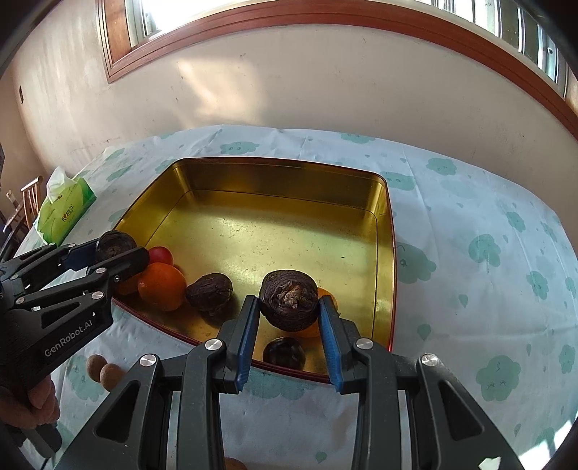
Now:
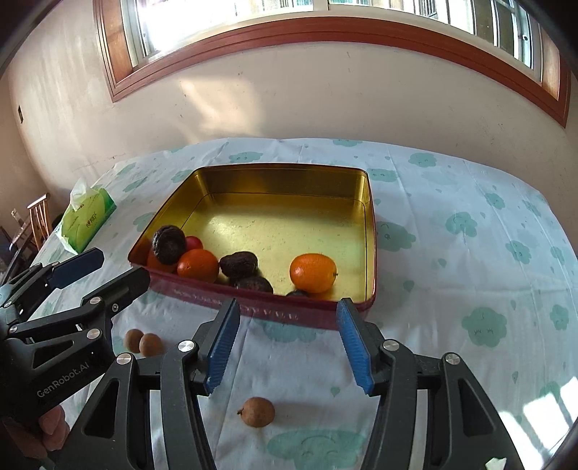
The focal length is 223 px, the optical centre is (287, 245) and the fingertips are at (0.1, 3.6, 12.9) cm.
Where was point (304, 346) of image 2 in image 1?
[287, 404]
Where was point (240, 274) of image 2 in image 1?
[210, 305]
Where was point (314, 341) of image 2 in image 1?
[300, 399]
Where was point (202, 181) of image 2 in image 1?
[182, 175]
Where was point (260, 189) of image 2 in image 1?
[252, 188]
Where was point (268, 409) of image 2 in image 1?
[238, 465]
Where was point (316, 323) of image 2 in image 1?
[306, 374]
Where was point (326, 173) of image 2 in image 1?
[332, 175]
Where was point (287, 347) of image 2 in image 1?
[267, 403]
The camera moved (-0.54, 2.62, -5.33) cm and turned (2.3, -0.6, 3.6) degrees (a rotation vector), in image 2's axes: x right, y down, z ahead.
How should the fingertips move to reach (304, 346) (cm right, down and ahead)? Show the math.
Same point in image 1: (287, 404)
Lens distortion: too large to triangulate
Depth by eye ≈ 16.9 cm
Right of the camera ≈ 1.3 cm
Down from the camera ≈ 8.3 cm
From the fingertips = (right, down, depth) − fingertips = (1.3, 8.3, 16.9) − (0.1, 3.6, 12.9) = (1.2, 4.7, 4.0) cm
Would closing now pinch that exact spot? no
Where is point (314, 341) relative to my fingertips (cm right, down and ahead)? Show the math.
Same point in image 1: (300, 399)
Lens distortion: too large to triangulate
Depth by eye ≈ 17.1 cm
Right of the camera ≈ 2.2 cm
Down from the camera ≈ 7.9 cm
From the fingertips = (right, down, depth) − fingertips = (2.2, 7.9, 17.1) − (0.1, 3.6, 12.9) = (2.1, 4.3, 4.2) cm
Would closing now pinch that exact spot? no
